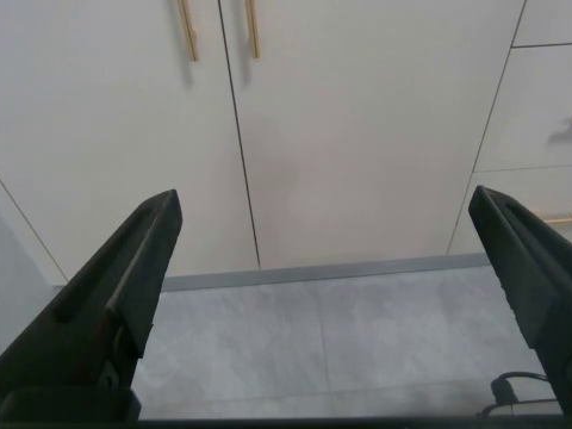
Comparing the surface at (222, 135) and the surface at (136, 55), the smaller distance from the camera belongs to the surface at (136, 55).
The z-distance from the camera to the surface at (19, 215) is 709 mm.
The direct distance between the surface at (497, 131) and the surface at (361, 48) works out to 298 mm.
